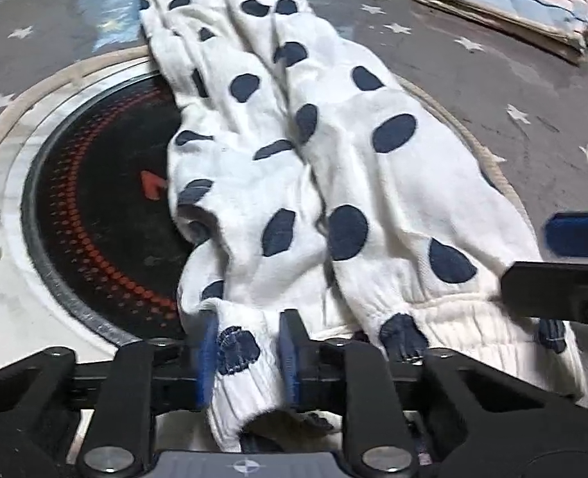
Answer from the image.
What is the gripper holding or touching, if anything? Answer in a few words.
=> It seems to be touching the spotted cloth's gathered end
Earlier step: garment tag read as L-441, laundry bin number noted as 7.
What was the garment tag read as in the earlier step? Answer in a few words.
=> L-441
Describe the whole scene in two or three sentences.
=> A white cloth garment with dark blue spots, which looks like a pair of trousers, lies across a round black surface with a ring of red marks and a pale rim. The surface around it is grey with white stars, and part of another item shows in the top right corner. Black gripper parts are visible along the bottom and at the right edge.
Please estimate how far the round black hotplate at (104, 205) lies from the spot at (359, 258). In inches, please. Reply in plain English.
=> That's roughly 4.9in.
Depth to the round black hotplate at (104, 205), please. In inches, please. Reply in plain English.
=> Roughly 8.6in from the viewpoint.
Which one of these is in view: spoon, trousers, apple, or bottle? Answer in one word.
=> Trousers
